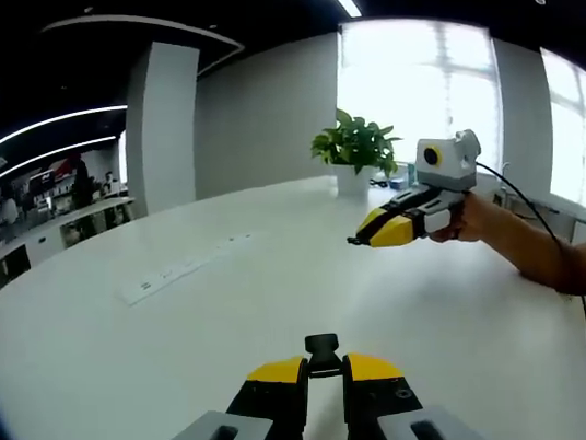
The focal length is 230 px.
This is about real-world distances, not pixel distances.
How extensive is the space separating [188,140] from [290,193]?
79.69 inches

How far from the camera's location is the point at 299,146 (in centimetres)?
257.8

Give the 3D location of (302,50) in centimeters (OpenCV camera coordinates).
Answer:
(4.4, -210.1, 230.1)

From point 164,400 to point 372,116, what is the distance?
250.0 centimetres

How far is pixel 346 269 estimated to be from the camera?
302mm

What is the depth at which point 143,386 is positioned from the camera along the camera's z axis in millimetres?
120

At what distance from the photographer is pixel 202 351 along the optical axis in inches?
6.55

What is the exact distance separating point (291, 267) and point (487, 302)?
26.5cm

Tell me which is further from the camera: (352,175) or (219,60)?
(219,60)

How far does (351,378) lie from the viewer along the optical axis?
0.230 ft

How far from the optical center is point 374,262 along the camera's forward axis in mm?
318

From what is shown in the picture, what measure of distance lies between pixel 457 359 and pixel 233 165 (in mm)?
3332

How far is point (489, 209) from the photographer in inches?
9.08

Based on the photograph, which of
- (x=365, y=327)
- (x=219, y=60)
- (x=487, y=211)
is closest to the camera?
(x=365, y=327)

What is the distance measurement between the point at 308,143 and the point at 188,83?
5.499 feet

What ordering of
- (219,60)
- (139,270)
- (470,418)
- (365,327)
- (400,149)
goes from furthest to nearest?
(219,60)
(400,149)
(139,270)
(365,327)
(470,418)

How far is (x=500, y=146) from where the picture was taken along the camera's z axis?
1.398 metres

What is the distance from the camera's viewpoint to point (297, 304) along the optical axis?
232mm

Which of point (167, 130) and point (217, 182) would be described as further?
point (217, 182)

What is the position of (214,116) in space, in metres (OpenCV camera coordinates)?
(-1.240, -1.625, 3.219)

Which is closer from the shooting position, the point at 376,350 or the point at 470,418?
the point at 470,418

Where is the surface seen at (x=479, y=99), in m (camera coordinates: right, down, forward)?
(1.690, -1.240, 1.433)

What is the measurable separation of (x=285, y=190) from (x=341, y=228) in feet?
1.798
